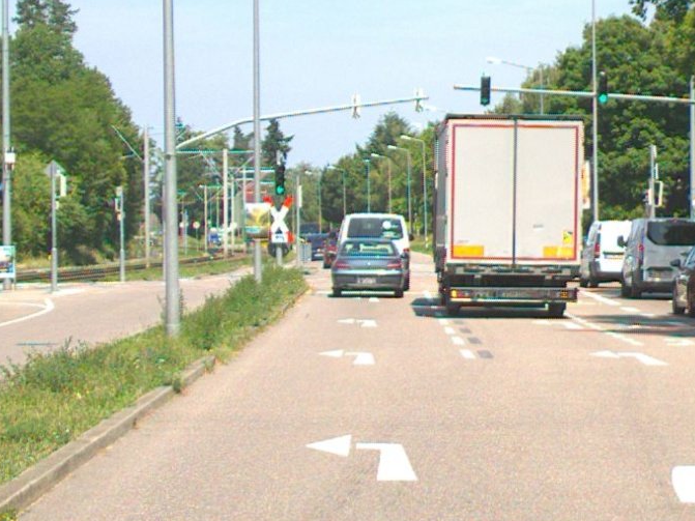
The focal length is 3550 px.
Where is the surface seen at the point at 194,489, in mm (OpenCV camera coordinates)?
(-920, 1367, 21386)

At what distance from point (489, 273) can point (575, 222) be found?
185 cm

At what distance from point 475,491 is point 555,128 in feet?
145

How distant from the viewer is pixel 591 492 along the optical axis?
21.2 meters

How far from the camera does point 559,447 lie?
25.6m

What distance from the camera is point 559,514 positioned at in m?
19.7

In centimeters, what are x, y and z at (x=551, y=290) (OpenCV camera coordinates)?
(378, 55, 6564)

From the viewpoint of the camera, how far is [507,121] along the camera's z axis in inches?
2566

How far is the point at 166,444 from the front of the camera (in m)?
25.9

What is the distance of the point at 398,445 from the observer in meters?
25.8

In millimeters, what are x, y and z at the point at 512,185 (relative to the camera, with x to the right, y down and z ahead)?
(3043, -1376, 65453)

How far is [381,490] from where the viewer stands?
21.3 meters

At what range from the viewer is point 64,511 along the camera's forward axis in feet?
64.8

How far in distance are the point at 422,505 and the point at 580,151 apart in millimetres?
45709

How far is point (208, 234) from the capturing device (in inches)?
1829

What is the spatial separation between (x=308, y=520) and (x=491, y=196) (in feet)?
152
